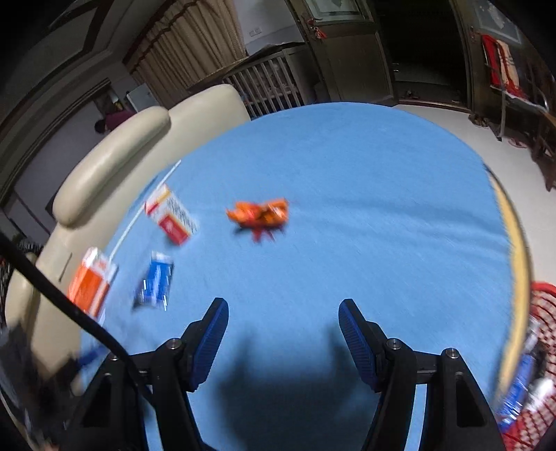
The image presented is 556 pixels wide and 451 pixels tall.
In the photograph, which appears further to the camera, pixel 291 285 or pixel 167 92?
pixel 167 92

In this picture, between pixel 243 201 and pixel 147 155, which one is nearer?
pixel 243 201

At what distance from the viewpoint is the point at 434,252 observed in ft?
0.507

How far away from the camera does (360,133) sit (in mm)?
322

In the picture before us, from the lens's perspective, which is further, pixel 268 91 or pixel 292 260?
pixel 268 91

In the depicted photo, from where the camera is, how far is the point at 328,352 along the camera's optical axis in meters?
0.144

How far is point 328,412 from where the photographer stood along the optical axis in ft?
0.376

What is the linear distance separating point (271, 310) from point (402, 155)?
0.869 ft

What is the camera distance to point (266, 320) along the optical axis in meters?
0.181

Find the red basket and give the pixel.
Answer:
(537, 347)

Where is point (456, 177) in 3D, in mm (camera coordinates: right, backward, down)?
(217, -189, -81)

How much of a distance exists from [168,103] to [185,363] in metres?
4.318

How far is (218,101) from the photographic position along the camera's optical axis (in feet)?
2.287

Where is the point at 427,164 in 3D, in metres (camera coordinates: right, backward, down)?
(0.192, -0.220, -0.103)

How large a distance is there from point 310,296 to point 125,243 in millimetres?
462

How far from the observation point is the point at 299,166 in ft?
1.036

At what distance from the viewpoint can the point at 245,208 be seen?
249mm

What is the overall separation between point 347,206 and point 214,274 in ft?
0.559
